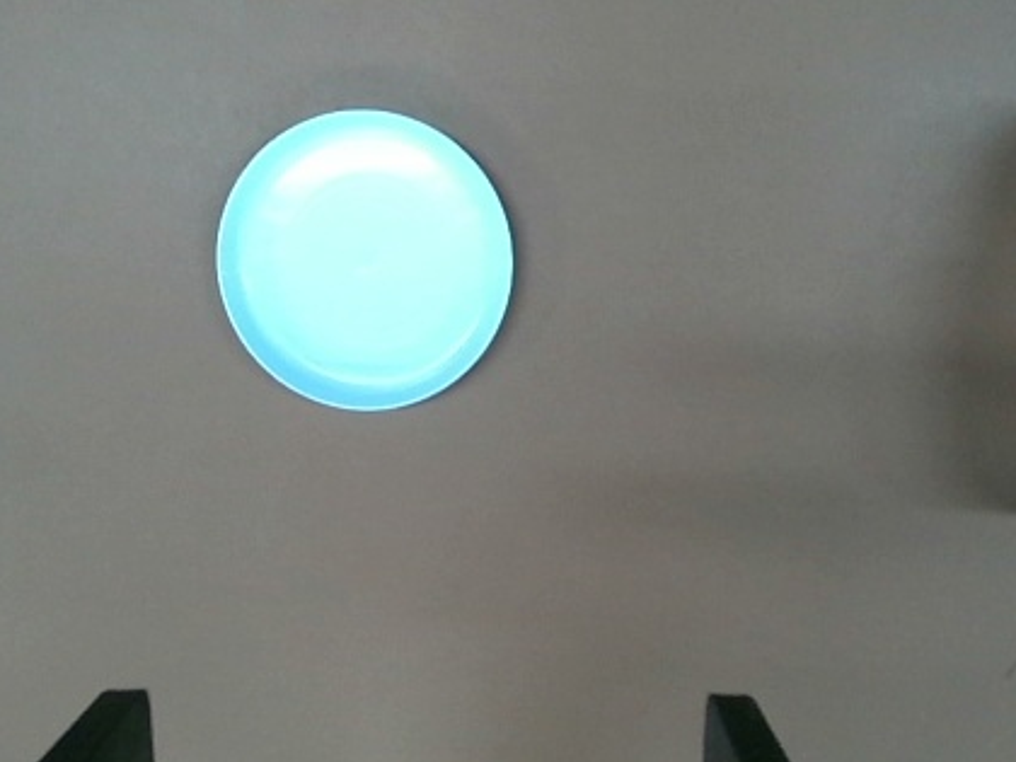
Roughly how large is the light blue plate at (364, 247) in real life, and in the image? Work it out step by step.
True size ≈ 18.5 cm
Edge pixels: (365, 112), (365, 410)
Size in the image = 410 - 112 = 298 px
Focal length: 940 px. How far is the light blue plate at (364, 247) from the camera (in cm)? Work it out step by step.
Depth = focal length × true size / size in the image = 940 × 18.5 / 298 = 58.4 cm
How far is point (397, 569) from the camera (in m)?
0.638
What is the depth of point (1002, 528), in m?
0.612
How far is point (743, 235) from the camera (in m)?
0.586
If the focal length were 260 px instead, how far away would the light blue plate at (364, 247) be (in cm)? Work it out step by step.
Depth = focal length × true size / size in the image = 260 × 18.5 / 298 = 16.1 cm
